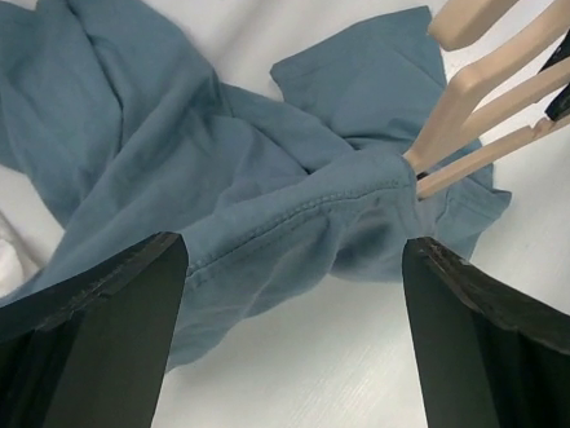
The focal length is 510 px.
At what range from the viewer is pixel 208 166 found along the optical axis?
490mm

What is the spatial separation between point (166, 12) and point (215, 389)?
395mm

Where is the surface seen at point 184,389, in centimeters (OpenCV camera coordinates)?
(-9.6, 16.8, 49.9)

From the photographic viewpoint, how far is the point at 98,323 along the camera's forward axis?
9.4cm

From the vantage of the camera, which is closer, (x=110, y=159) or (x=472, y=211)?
(x=472, y=211)

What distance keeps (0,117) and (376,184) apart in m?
0.488

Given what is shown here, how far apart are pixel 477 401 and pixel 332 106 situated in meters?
0.423

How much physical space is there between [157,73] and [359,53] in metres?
0.205

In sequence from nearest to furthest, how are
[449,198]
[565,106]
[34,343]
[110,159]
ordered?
[34,343], [565,106], [449,198], [110,159]

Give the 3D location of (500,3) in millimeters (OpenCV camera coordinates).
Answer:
(44, -43, 99)

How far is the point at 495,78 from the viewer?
5.97 inches

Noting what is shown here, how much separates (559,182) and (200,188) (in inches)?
13.60

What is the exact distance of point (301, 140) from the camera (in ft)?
1.579

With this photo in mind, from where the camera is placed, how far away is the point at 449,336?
10.3 cm

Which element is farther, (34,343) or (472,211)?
(472,211)

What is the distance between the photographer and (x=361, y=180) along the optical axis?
0.570ft

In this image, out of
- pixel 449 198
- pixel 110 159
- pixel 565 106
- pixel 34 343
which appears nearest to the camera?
pixel 34 343

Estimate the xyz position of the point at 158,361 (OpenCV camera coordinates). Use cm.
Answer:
(-3.2, 3.7, 13.1)

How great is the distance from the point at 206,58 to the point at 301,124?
137 mm

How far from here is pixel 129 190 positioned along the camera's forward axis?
48.6 cm

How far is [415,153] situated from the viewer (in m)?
0.192

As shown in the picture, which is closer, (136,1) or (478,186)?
(478,186)

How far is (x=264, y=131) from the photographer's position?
19.52 inches
